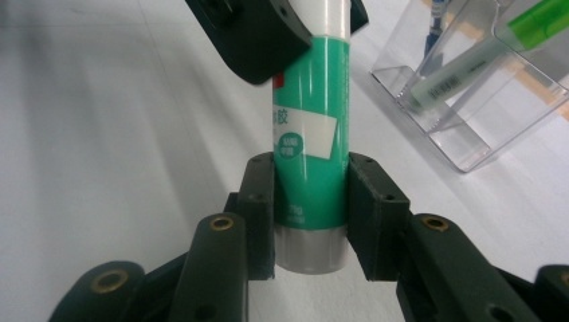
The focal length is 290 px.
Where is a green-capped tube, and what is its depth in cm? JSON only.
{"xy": [310, 86], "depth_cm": 8.8}
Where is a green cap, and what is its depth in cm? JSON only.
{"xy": [544, 20], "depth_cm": 19.1}
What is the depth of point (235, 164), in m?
0.183
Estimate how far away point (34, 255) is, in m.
0.129
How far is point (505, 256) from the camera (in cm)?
19.2
